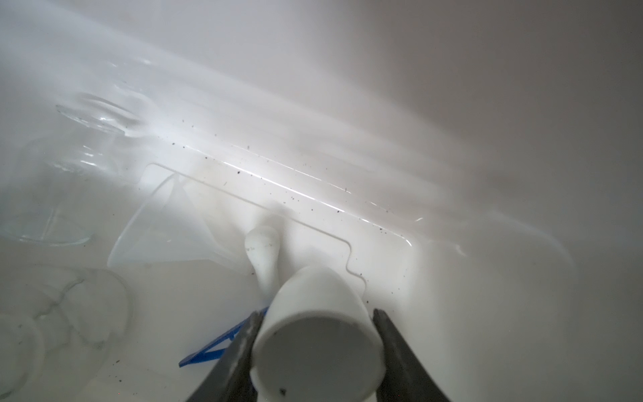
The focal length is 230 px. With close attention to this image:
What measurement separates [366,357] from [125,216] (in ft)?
0.645

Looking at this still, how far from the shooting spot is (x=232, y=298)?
0.175 meters

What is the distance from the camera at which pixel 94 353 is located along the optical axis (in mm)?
170

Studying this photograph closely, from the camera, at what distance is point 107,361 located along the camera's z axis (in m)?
0.170

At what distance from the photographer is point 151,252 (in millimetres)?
175

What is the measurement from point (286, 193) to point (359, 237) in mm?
66

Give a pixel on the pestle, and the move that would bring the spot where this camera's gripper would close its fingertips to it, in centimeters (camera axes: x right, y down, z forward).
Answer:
(262,250), offset (-4.1, -1.3, 7.9)

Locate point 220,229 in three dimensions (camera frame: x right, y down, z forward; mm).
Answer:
(-76, 23, 178)

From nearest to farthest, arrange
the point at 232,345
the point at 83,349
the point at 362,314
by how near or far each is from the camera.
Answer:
the point at 232,345 < the point at 362,314 < the point at 83,349

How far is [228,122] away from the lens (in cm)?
18.2

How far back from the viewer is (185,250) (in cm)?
17.6

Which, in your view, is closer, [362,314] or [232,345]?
[232,345]

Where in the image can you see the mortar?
(316, 347)

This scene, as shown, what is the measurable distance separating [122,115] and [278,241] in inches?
6.12

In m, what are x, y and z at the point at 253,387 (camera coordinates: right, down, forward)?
(-0.019, 0.052, 0.066)

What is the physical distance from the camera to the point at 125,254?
0.174 m

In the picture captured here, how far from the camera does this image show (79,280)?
172mm

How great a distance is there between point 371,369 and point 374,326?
0.012 metres
